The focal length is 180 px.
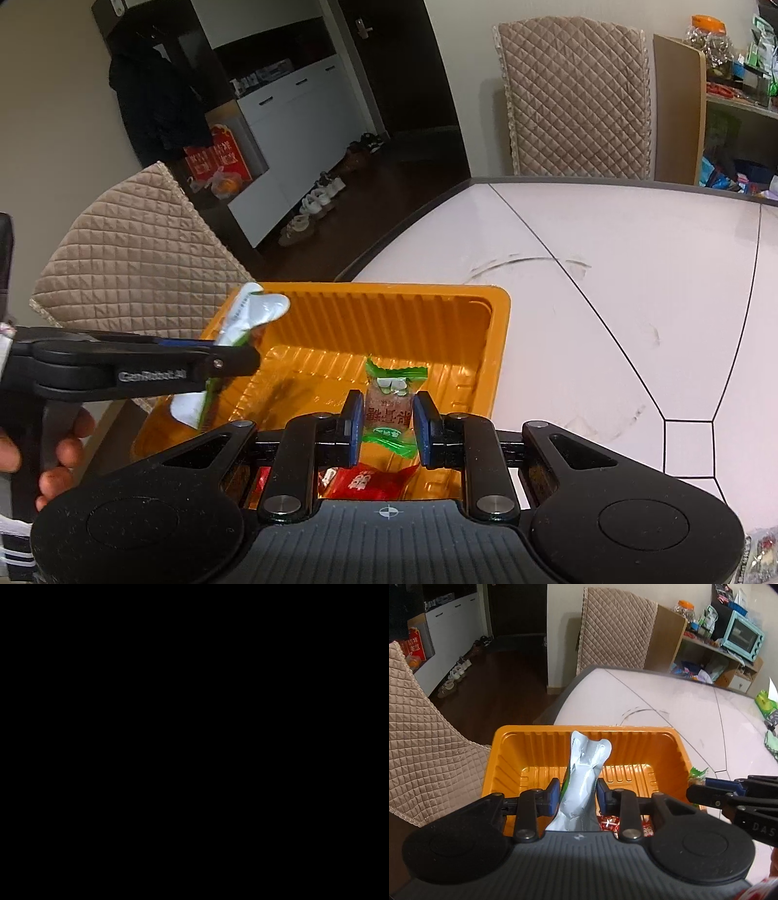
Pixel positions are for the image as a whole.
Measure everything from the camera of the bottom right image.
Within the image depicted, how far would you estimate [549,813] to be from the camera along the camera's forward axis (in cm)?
10.3

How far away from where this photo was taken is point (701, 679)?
1.02 m

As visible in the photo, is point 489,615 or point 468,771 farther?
point 489,615

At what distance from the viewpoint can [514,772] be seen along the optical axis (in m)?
0.24

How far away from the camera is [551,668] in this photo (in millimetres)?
1376

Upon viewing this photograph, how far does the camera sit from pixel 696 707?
1.384 feet

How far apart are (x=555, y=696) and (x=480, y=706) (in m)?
0.69

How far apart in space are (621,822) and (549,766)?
0.717ft

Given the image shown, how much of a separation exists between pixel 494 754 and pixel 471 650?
251.2 centimetres

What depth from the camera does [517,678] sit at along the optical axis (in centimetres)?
169.2

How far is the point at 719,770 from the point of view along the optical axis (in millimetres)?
297

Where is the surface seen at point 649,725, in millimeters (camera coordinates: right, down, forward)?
(148, -25, 358)

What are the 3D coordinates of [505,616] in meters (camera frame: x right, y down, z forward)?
(-1.134, -1.866, 2.177)

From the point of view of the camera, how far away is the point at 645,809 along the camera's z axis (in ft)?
0.32

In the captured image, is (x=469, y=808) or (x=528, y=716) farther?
(x=528, y=716)

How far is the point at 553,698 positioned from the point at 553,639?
0.51 metres
